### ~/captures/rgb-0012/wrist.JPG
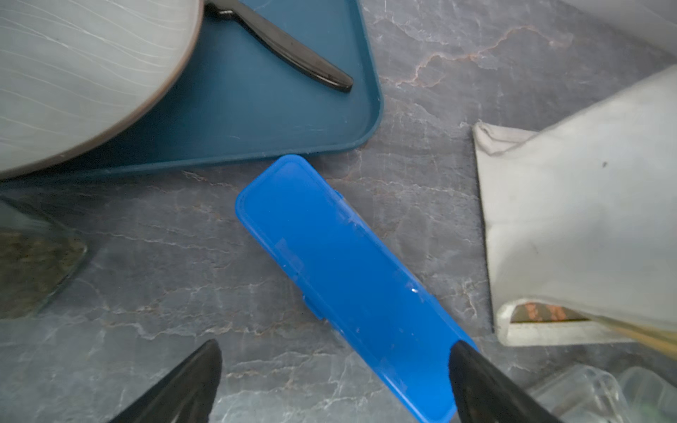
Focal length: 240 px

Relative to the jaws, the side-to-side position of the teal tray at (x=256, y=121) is 5 cm to the left.
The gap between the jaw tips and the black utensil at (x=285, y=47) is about 18 cm.
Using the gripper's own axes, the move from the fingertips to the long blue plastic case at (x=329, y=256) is 0 cm to the left, 1 cm up and 4 cm forward.
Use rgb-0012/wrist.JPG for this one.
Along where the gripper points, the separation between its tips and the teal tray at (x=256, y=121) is 10 cm.
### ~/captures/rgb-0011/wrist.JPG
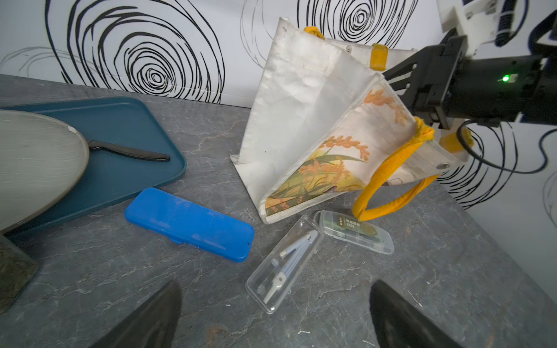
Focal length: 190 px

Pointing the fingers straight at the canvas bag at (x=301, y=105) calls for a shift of 3 cm to the right and 5 cm up.
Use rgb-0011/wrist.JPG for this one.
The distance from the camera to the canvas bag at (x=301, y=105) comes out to 26 cm.
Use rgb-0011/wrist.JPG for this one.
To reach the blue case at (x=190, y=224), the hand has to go left.
